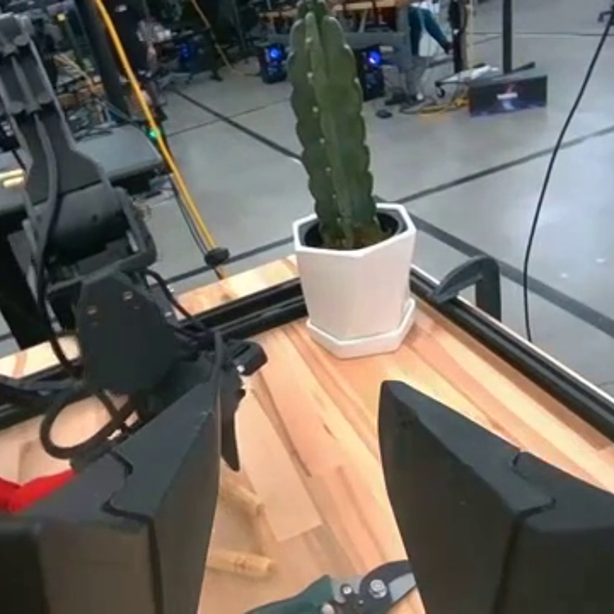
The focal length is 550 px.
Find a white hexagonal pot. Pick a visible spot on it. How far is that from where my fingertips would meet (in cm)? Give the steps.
Where the fingertips would meet: at (305, 403), depth ≈ 10.9 cm
White hexagonal pot: at (360, 301), depth ≈ 59.7 cm
Forward = object depth - fingertip depth = 59.7 - 10.9 = 48.8 cm
Right of the fingertips ≈ 10.7 cm
Down from the fingertips ≈ -2.8 cm
Distance = √(forward² + right² + down²) = √(48.8² + 10.7² + (-2.8)²) = 50.0 cm
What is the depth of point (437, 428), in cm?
8.3
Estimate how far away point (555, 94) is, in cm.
410.9
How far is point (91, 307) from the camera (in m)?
0.34
